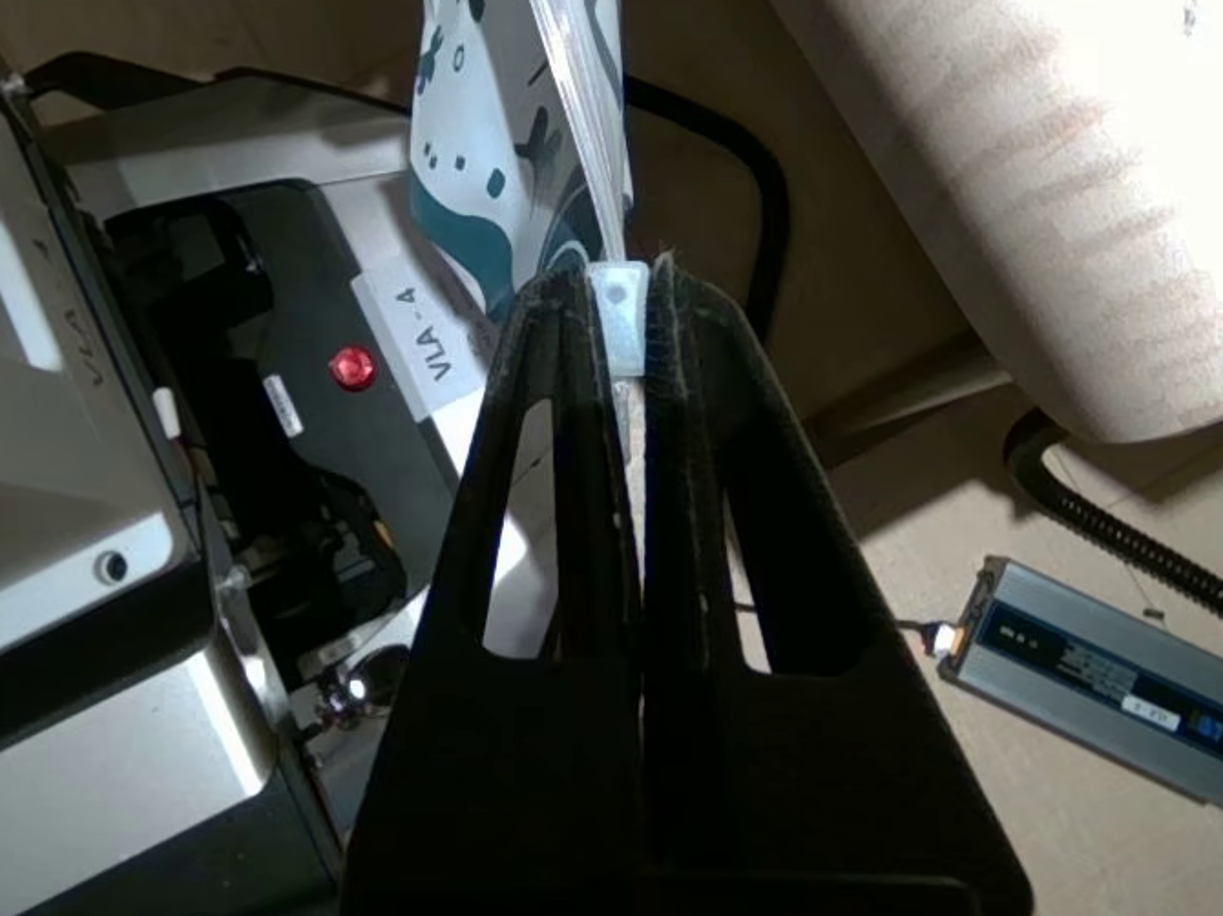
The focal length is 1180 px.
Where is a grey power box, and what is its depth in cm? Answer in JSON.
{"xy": [1110, 681], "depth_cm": 89.1}
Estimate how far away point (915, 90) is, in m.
0.25
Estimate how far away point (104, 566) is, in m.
0.41
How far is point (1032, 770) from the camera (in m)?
0.94
